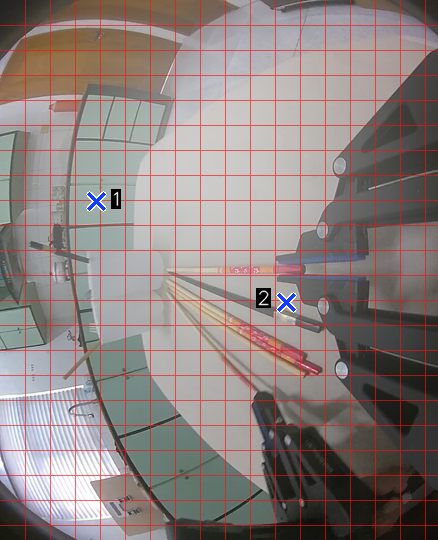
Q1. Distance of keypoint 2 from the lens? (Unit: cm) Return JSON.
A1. {"estimate_cm": 15.4}

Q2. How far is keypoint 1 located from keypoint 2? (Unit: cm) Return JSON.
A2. {"estimate_cm": 179.2}

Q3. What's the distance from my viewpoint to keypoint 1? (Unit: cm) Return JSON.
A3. {"estimate_cm": 139.3}

